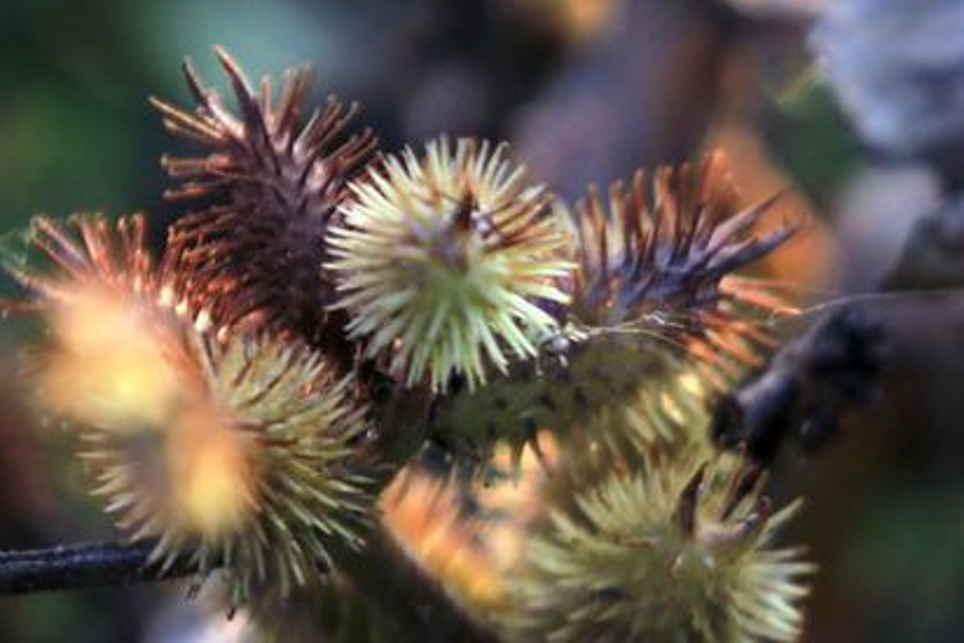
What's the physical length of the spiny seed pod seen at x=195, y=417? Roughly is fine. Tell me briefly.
Approximately 3 centimeters.
